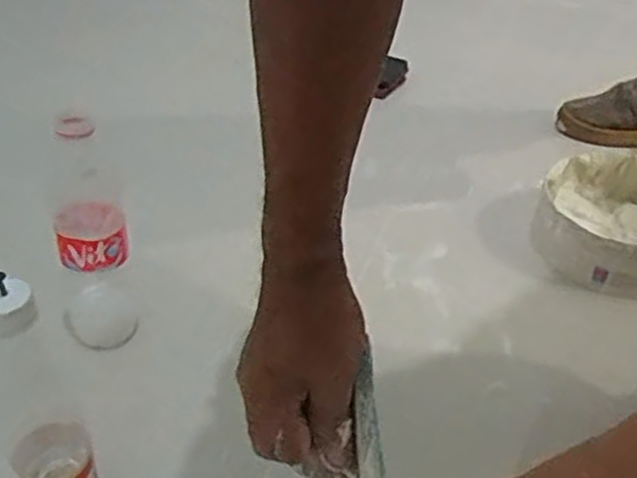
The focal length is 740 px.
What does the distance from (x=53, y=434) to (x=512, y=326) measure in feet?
1.422

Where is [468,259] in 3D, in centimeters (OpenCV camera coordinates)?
(16.1, 2.2, 82.2)

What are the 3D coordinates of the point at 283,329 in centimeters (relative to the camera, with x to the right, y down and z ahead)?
(-2.2, 5.5, 45.1)

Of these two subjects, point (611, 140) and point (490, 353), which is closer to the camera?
point (490, 353)

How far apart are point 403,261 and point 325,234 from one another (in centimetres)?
35.9

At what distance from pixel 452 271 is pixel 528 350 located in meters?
0.129

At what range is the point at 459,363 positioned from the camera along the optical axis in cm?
69.4

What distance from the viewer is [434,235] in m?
0.856

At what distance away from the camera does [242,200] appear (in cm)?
80.2

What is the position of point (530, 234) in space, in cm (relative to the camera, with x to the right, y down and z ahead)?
(23.6, -0.5, 85.6)

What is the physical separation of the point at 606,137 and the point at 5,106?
780 mm

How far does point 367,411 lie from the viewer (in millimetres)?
465

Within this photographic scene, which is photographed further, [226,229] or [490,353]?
[226,229]

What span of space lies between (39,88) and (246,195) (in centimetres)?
28.6

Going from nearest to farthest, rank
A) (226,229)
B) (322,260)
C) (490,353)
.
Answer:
(322,260) < (490,353) < (226,229)

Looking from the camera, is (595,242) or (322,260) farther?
(595,242)

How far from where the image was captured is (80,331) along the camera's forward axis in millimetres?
669

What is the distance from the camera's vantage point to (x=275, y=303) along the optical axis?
1.482 ft

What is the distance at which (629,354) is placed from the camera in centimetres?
70.0

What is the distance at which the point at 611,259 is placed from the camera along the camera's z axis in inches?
29.61

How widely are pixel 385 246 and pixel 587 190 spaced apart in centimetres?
25.2

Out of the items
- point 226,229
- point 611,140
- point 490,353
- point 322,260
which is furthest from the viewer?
point 611,140

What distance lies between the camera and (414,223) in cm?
87.7
